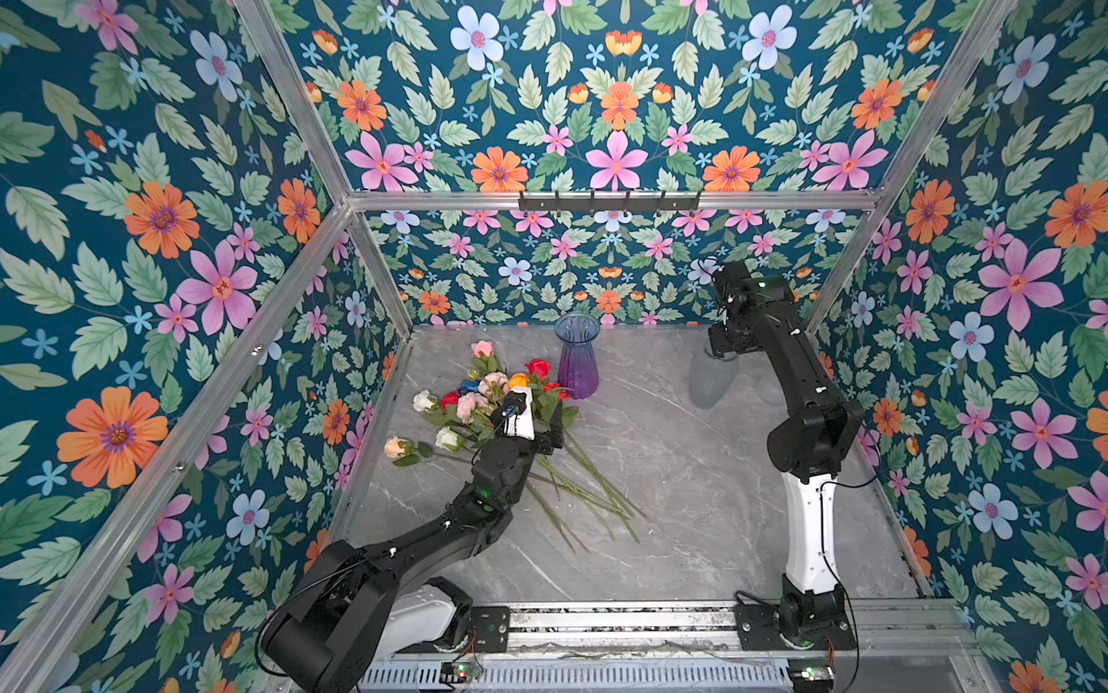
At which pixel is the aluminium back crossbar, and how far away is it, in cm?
(614, 202), 93.8 cm
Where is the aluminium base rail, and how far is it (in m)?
(611, 648), 0.735 m
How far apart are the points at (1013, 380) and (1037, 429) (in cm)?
8.2
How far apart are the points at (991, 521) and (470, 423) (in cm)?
100.3
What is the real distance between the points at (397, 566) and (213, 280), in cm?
52.7
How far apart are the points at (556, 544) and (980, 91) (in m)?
1.126
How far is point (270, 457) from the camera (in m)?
0.759
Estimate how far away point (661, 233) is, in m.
1.036
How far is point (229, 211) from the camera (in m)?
0.667
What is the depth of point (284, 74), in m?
0.749
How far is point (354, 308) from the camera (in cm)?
102.1
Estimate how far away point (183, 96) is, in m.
0.590
